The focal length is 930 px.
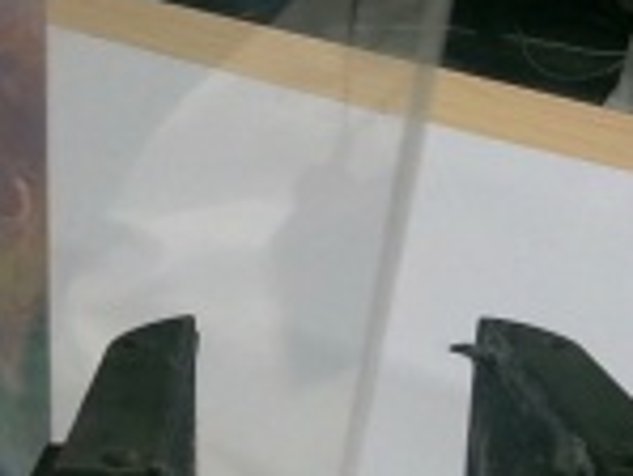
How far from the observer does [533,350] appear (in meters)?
0.096

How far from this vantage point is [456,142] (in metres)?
0.493

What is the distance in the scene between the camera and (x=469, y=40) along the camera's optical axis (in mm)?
1938

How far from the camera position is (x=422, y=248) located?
420 millimetres

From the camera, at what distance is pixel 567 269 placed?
40.8 centimetres

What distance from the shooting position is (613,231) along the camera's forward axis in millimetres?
430

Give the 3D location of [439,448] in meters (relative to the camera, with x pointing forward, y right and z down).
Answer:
(0.328, 0.044, 0.075)

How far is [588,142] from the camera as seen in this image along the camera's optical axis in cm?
53.0

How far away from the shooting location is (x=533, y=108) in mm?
556

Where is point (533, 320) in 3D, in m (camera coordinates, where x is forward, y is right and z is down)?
(0.384, 0.088, 0.035)

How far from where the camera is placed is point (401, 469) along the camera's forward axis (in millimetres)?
320
